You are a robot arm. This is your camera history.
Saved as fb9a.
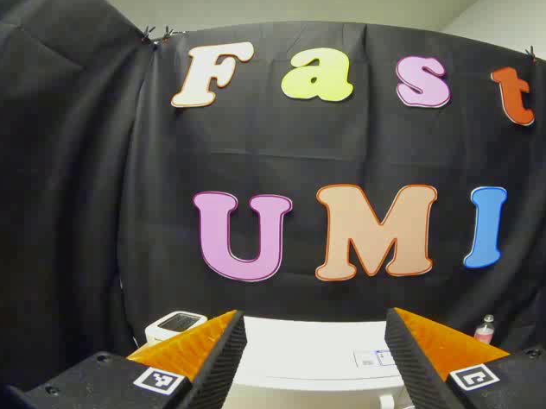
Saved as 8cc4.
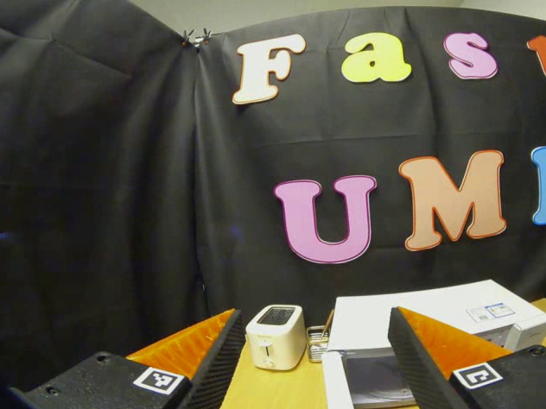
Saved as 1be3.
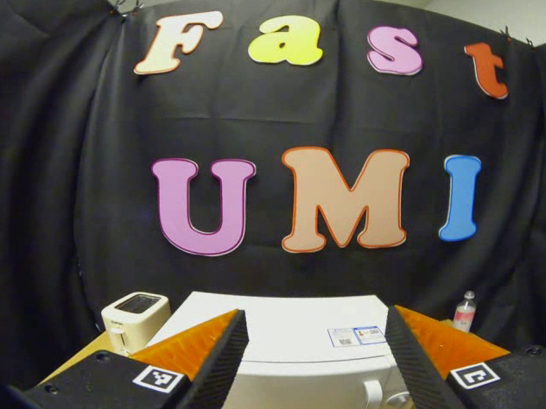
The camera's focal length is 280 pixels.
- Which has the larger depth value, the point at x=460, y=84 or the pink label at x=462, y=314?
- the point at x=460, y=84
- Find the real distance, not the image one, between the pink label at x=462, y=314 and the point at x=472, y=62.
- 94.8 cm
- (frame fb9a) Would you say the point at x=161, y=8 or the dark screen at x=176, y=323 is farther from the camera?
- the point at x=161, y=8
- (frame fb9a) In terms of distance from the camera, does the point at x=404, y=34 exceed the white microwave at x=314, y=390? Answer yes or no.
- yes
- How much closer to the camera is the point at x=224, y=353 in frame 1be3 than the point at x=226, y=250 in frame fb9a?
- 67.6 cm
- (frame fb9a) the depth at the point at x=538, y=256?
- 60.4 cm
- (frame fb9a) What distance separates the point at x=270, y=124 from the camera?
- 78.1 cm
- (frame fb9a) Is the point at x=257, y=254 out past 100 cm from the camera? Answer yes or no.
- no
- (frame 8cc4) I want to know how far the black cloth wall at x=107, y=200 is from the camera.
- 61.7 cm
